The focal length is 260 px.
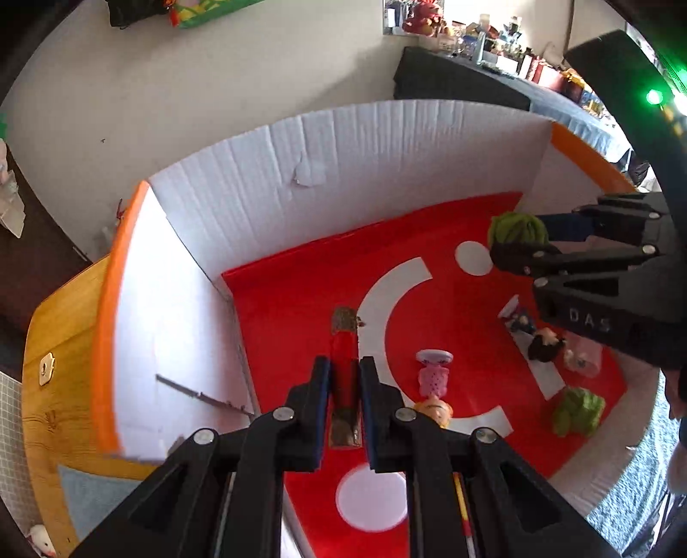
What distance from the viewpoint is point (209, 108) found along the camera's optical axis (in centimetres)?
70.4

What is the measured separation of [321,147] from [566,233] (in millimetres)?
164

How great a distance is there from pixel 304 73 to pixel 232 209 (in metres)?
1.01

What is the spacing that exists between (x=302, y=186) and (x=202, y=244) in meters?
0.06

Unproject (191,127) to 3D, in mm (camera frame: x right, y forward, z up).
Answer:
(-586, 733, 661)

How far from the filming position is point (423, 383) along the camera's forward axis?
0.421 feet

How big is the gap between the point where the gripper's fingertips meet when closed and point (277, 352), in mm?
46

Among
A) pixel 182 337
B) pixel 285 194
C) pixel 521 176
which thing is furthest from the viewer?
pixel 521 176

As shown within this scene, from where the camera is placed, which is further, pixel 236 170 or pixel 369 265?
pixel 369 265

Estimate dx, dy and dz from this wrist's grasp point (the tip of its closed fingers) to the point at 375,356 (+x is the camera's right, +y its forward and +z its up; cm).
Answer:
(1.8, 1.9, 0.1)

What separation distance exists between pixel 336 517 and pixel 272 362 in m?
0.10

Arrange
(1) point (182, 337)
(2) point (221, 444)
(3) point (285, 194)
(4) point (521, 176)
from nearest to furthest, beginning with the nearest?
(2) point (221, 444) → (1) point (182, 337) → (3) point (285, 194) → (4) point (521, 176)

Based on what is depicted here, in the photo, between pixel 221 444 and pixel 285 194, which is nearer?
pixel 221 444

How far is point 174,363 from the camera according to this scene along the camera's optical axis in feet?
0.25

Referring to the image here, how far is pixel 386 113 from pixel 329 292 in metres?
0.11

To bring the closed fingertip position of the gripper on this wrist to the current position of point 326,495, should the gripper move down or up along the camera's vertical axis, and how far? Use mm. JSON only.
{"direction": "down", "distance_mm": 69}

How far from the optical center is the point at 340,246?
0.549 feet

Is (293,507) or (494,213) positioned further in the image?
(494,213)

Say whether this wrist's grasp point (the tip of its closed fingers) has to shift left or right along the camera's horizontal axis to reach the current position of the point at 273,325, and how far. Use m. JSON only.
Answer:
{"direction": "left", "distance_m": 0.044}

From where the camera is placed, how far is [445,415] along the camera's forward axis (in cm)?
11.8

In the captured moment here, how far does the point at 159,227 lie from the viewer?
0.306 ft

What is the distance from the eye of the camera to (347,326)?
12.9 centimetres

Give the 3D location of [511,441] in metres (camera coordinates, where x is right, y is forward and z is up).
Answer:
(0.099, 0.115, -0.084)

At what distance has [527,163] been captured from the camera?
0.15 m

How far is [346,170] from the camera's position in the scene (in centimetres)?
12.9

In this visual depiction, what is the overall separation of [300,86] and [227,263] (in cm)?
101.6

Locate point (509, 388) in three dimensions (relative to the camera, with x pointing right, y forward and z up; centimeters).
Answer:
(10.2, 13.3, -5.6)
